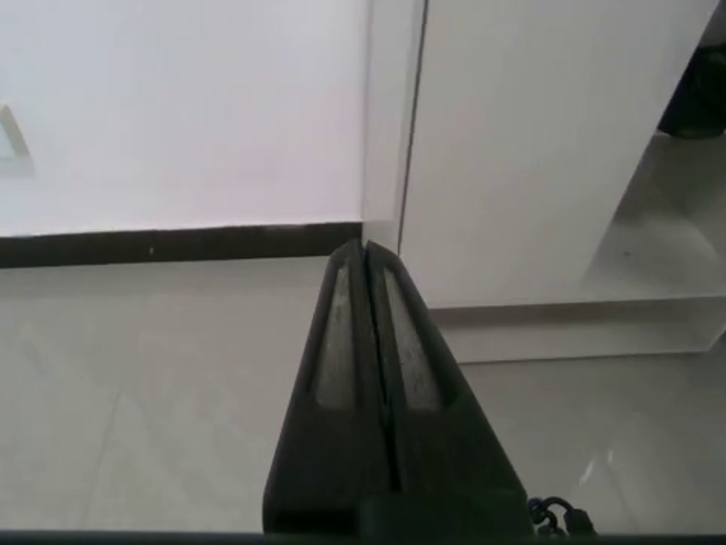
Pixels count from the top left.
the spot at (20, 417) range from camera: 0.562 m
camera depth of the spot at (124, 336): 0.654 m
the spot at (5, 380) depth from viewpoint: 0.596 m
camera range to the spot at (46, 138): 0.610 m
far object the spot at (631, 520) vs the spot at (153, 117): The spot at (153, 117)
